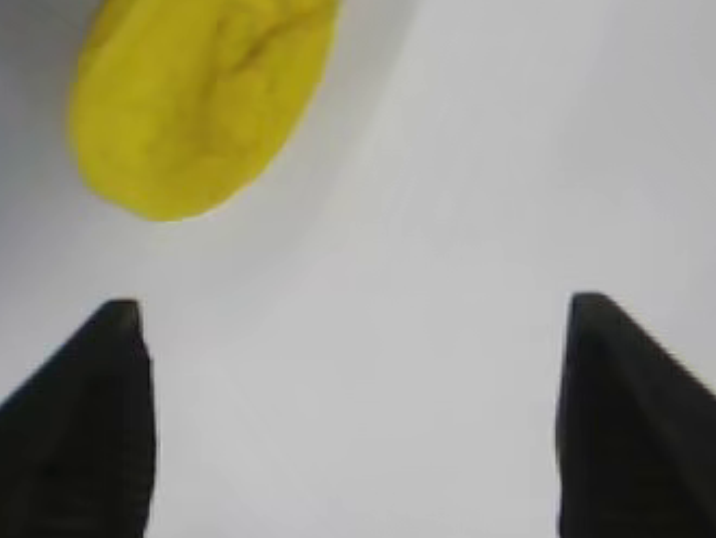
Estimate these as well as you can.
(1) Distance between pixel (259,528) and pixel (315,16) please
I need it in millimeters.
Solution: 142 mm
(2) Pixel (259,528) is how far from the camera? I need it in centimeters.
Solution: 28.9 cm
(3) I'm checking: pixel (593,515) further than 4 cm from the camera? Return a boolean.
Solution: True
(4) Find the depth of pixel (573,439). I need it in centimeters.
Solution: 11.2 cm
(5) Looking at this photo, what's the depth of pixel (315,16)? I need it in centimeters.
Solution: 21.5 cm
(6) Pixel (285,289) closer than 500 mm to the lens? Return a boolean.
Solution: True
